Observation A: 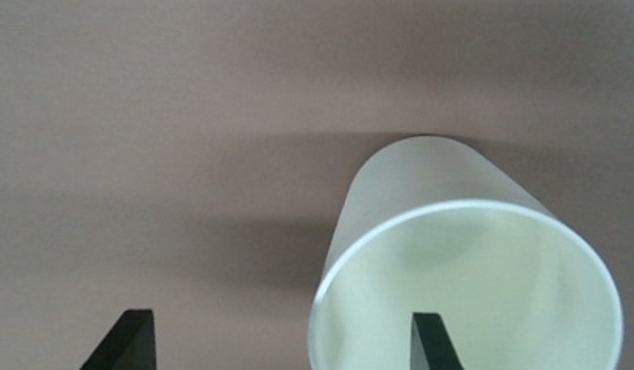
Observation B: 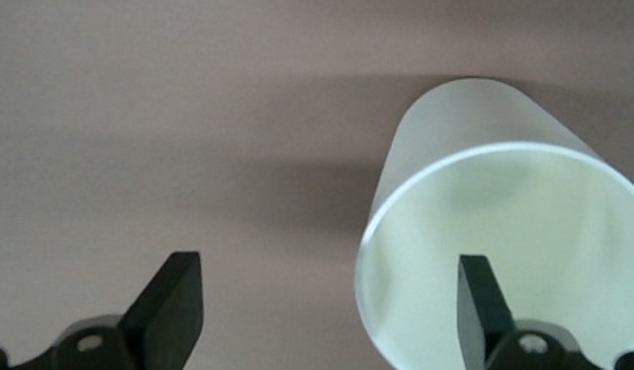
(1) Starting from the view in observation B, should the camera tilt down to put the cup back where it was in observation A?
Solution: no
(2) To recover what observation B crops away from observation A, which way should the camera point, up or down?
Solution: up
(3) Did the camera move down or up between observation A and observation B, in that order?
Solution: down
